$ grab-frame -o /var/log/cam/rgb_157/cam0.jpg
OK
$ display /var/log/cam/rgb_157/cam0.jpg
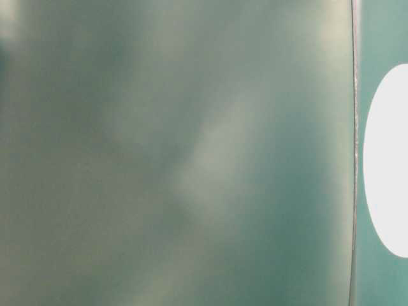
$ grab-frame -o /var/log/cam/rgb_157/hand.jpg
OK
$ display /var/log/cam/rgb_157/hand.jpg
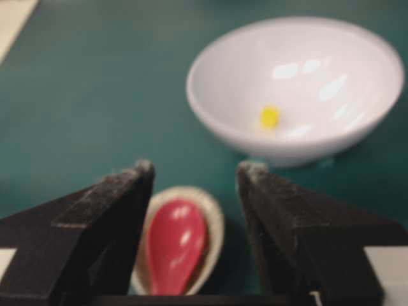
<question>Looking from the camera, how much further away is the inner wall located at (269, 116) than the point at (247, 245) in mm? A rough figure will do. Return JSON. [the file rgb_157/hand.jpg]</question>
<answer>{"answer_mm": 51}</answer>
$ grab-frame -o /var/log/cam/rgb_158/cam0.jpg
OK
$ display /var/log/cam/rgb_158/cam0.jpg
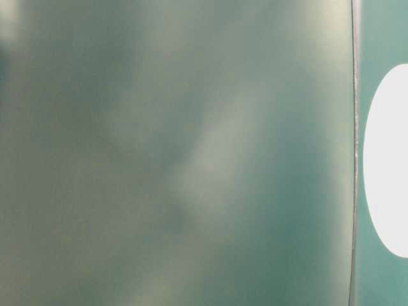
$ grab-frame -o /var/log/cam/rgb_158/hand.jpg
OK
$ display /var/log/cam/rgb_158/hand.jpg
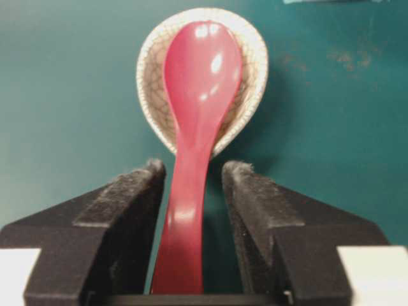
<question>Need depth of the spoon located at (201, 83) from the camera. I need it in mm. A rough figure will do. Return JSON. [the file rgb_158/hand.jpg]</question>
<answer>{"answer_mm": 199}</answer>
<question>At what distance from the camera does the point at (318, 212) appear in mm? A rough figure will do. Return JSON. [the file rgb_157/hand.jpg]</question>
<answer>{"answer_mm": 96}</answer>
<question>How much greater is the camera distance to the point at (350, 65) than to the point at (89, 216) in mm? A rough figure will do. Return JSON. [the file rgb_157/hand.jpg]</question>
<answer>{"answer_mm": 250}</answer>
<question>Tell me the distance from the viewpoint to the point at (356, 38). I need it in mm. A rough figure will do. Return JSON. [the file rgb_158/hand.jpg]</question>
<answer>{"answer_mm": 240}</answer>
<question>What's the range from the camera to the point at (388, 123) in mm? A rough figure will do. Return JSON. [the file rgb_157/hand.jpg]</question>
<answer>{"answer_mm": 351}</answer>
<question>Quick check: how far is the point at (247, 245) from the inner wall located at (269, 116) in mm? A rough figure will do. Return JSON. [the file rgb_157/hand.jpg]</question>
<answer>{"answer_mm": 110}</answer>
